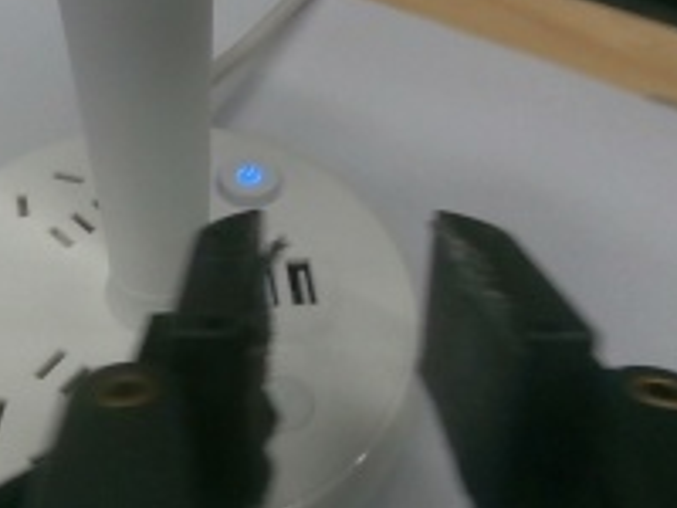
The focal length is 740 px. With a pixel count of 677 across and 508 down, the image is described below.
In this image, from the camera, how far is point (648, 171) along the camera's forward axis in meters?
0.259

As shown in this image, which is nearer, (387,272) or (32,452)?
(32,452)

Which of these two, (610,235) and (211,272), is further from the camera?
(610,235)

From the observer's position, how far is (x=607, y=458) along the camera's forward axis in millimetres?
66

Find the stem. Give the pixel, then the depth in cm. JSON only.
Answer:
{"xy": [126, 52], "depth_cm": 10.2}

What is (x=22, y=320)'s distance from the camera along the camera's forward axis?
0.493ft

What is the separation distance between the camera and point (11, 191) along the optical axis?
173 mm

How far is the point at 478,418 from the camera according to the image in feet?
0.280

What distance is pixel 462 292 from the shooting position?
3.56 inches

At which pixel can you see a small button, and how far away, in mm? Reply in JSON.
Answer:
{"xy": [245, 181], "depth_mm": 184}

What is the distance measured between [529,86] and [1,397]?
219mm

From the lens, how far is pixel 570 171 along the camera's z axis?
0.830 feet

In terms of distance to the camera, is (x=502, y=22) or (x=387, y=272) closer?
(x=387, y=272)

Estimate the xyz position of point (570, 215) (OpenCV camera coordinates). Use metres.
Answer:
(0.072, -0.012, 0.239)

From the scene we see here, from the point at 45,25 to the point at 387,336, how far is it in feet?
0.631

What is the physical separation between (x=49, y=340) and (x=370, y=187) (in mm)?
117

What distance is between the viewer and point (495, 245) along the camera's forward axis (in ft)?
0.316

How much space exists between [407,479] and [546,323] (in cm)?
10.6

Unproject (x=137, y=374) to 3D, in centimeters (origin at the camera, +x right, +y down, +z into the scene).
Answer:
(-2.0, 1.2, 7.2)
